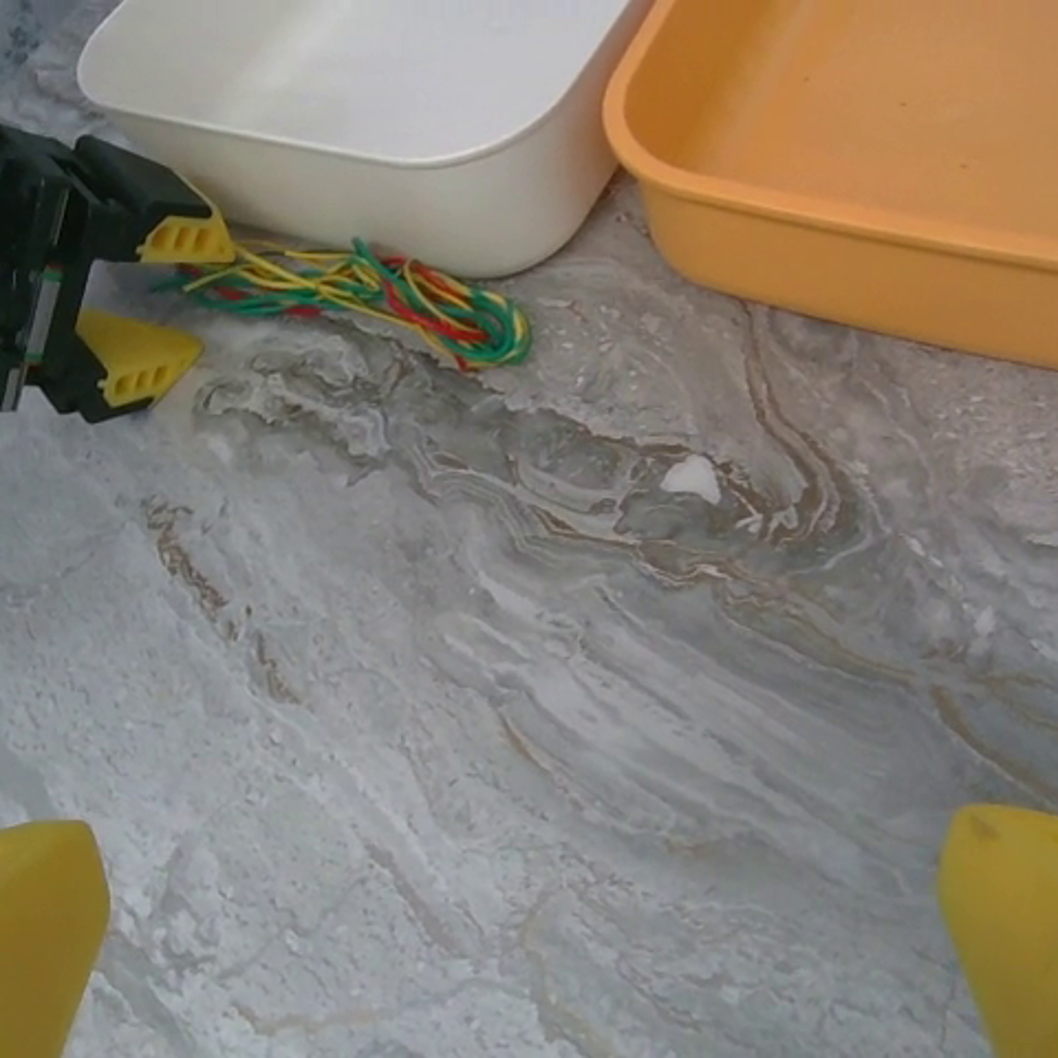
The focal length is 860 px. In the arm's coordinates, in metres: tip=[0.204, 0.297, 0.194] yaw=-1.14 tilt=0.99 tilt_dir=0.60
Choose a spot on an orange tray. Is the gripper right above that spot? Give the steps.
Orange tray: at (962, 175)
Going straight down, the gripper lands at: (680, 962)
Offset right in the image ≈ 0.145 m
Offset up in the image ≈ 0.275 m
Image right, in the arm's axes = (cos(yaw), sin(yaw)) = (cos(-1.14), sin(-1.14)) = (0.418, -0.909)
Image up, in the arm's axes = (-sin(yaw), cos(yaw)) = (0.909, 0.418)
Move = offset right × image right + offset up × image up = 0.145 × (0.418, -0.909) + 0.275 × (0.909, 0.418) = (0.311, -0.017) m
Goal = tip + move = (0.204, 0.297) + (0.311, -0.017) = (0.515, 0.280) m
Length of the move = √(0.311² + (-0.017)²) = 0.311 m
Lined up (within 0.02 m)? 0.311 ≥ 0.02, so no
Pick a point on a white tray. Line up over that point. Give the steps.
White tray: at (428, 131)
Going straight down, the gripper lands at: (680, 962)
Offset right in the image ≈ -0.080 m
Offset up in the image ≈ 0.376 m
Image right, in the arm's axes = (cos(yaw), sin(yaw)) = (cos(-1.14), sin(-1.14)) = (0.418, -0.909)
Image up, in the arm's axes = (-sin(yaw), cos(yaw)) = (0.909, 0.418)
Move = offset right × image right + offset up × image up = -0.080 × (0.418, -0.909) + 0.376 × (0.909, 0.418) = (0.308, 0.230) m
Goal = tip + move = (0.204, 0.297) + (0.308, 0.230) = (0.512, 0.527) m
Length of the move = √(0.308² + 0.230²) = 0.384 m
Lined up before moving (within 0.02 m)? 0.384 ≥ 0.02, so no
